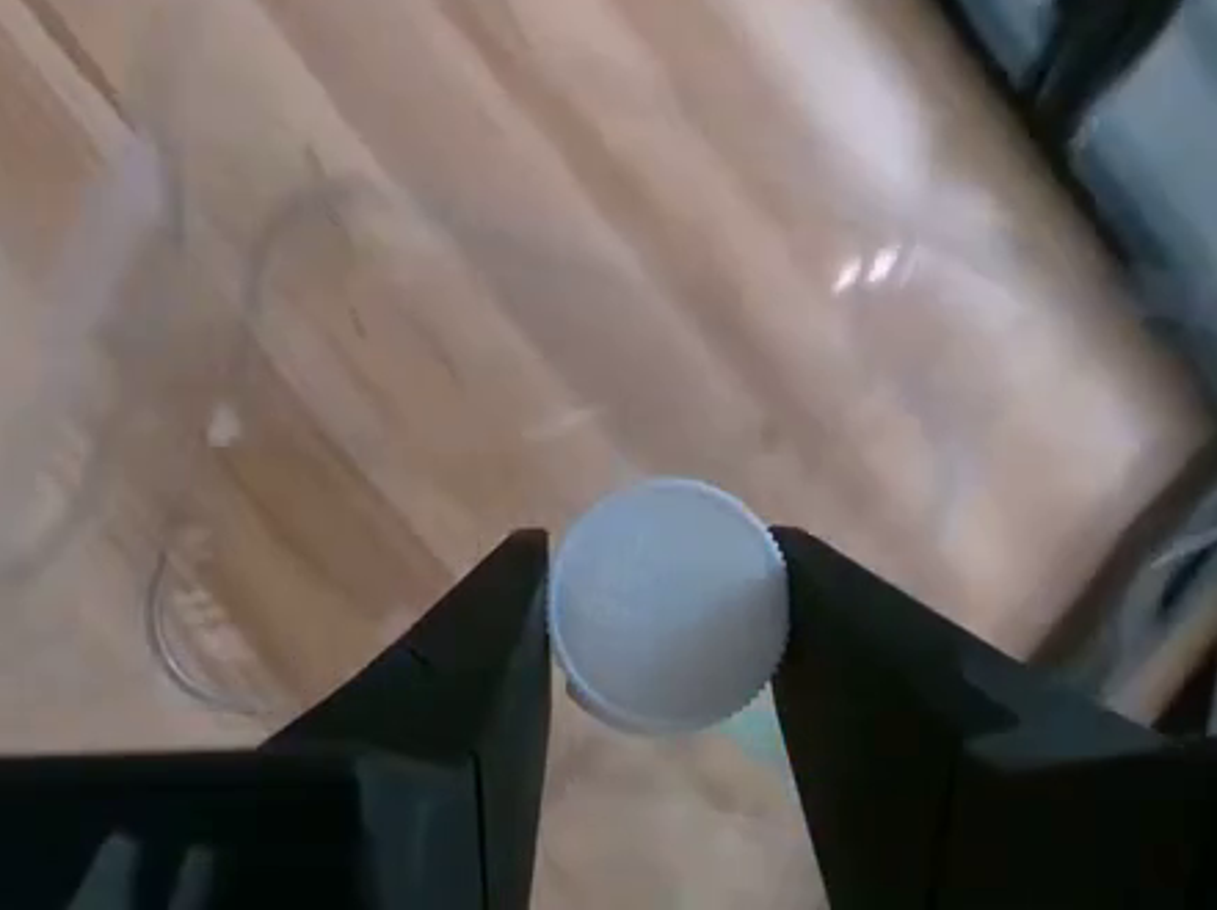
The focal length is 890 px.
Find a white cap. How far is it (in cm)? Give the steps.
Position in the image: (666, 580)
Edge pixels: (666, 478), (666, 732)
Size in pixels = 732 - 478 = 254 px
Real size: about 2.6 cm
Depth = focal length * real size / size in pixels = 890 * 2.6 / 254 = 9.1 cm
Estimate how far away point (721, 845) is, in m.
0.27
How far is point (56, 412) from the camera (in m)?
0.22
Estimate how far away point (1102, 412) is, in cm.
31.7
